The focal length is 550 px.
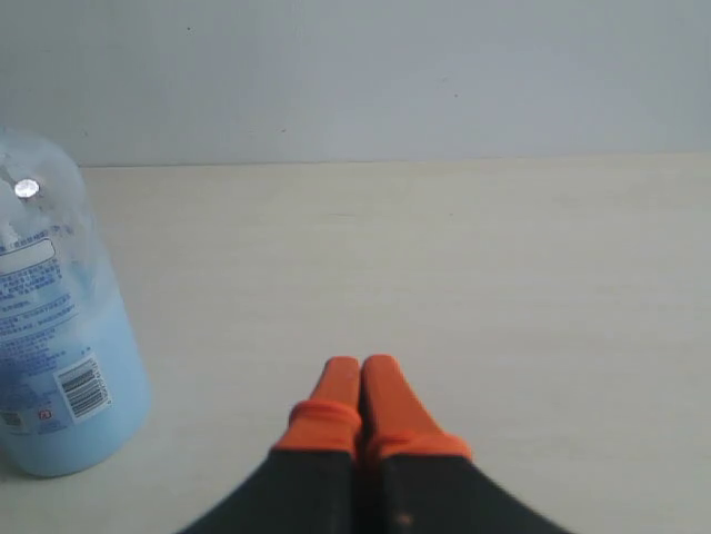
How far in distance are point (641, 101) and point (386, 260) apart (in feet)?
1.230

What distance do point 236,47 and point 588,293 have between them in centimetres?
44.3

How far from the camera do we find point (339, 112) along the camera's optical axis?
2.127ft

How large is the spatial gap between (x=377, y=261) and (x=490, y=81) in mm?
275

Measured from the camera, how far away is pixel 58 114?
0.656 m

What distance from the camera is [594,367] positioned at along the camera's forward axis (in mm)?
373

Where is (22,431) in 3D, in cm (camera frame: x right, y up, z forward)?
(-17.4, -9.8, 29.1)

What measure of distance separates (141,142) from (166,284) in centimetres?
27.6

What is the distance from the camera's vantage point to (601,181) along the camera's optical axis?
608mm

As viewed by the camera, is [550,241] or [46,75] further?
[46,75]

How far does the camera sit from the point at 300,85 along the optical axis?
24.87 inches

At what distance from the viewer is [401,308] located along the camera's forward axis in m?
0.432

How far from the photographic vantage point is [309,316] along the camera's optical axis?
0.428m

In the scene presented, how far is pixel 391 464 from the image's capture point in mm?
77

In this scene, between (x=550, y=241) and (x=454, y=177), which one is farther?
(x=454, y=177)

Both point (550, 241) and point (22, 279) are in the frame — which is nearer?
point (22, 279)

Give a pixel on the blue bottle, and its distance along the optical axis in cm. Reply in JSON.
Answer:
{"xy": [56, 335], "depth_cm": 27.3}

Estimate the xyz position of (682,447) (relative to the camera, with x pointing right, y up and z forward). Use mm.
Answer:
(189, -117, 318)
